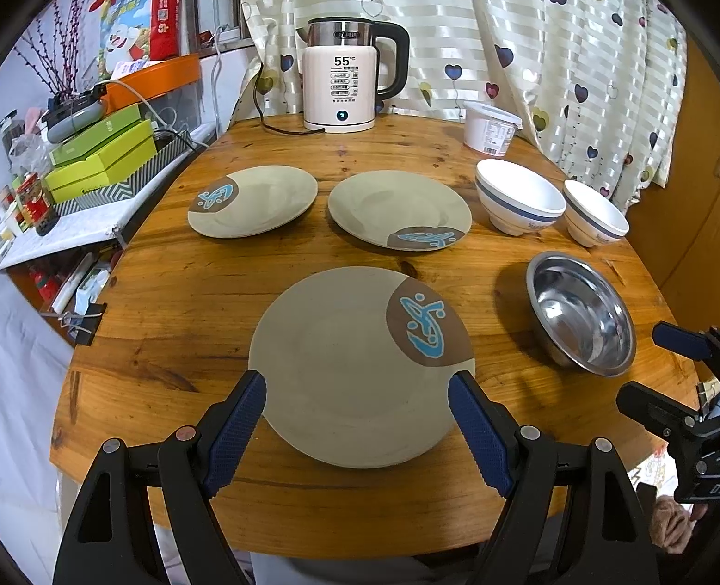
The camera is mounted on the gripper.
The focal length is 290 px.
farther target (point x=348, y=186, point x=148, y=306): point x=348, y=186
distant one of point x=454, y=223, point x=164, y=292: point x=454, y=223
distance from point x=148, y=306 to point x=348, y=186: 0.246 m
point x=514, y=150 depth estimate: 0.519 m
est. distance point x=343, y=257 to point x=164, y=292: 0.175 m
